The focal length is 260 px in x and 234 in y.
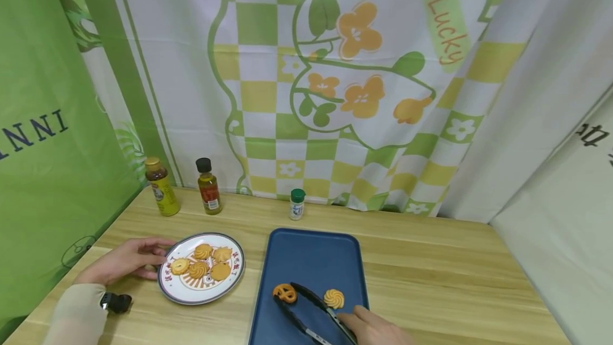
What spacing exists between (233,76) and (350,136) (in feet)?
0.944

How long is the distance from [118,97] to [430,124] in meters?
0.755

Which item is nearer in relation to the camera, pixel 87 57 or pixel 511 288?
pixel 87 57

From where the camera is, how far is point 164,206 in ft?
2.121

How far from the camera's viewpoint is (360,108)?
0.541m

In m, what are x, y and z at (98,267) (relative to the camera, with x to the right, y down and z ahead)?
(-0.378, 0.190, 0.450)

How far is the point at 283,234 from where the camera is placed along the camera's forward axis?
2.128ft

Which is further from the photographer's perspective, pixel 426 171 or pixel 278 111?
pixel 426 171

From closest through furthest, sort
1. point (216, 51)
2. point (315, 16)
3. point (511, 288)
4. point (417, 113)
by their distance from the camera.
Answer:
1. point (315, 16)
2. point (216, 51)
3. point (417, 113)
4. point (511, 288)

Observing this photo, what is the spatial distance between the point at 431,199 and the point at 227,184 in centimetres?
56.6

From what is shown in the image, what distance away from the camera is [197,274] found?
0.547 meters

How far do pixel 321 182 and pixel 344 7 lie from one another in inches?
16.88

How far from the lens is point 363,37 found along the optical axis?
432 mm

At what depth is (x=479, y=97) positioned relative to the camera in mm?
518

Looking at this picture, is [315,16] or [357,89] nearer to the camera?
[315,16]

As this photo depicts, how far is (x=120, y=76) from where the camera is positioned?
1.737 feet

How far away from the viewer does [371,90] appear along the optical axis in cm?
51.8

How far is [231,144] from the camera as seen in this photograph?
0.619 m

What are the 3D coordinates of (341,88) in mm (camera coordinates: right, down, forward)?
(67, -178, 501)

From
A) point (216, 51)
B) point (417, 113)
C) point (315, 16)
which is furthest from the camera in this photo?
point (417, 113)

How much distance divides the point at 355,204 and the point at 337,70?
41.9 cm

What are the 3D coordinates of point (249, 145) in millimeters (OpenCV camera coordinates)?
(-137, -72, 607)

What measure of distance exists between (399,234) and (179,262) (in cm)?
53.9
